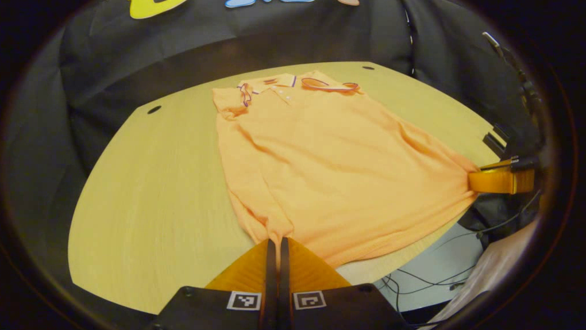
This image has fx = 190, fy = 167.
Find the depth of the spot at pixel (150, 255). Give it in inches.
about 5.7 in
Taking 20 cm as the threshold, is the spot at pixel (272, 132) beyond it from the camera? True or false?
true
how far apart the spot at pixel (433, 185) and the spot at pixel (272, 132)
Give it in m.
about 0.259 m
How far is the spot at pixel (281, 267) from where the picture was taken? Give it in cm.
about 9.5 cm
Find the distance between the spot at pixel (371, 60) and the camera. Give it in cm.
about 77.5 cm
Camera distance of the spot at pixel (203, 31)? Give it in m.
about 0.465 m
